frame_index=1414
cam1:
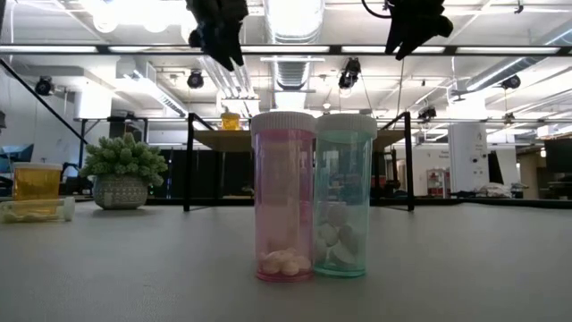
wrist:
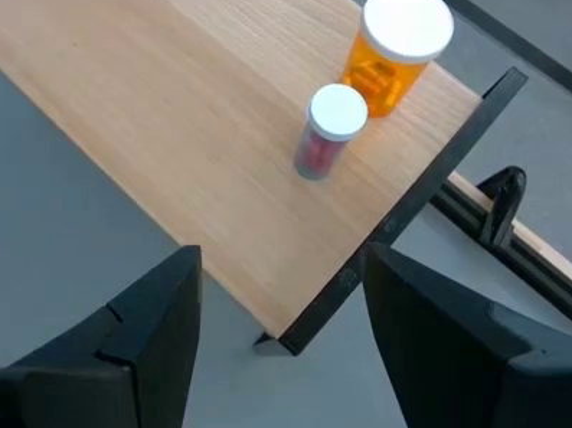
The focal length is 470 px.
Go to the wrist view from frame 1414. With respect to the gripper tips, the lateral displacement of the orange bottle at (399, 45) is 2.4 in right.
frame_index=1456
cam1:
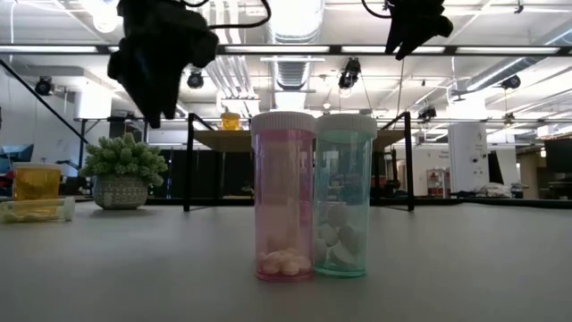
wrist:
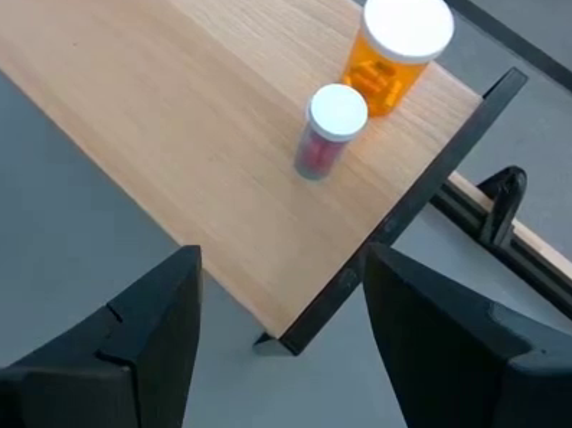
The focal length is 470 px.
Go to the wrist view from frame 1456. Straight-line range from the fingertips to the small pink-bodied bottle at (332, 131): 4.5 in.
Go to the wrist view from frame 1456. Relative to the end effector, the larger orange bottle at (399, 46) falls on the right.
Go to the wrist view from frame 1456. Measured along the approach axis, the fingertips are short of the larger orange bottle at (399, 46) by 5.3 in.
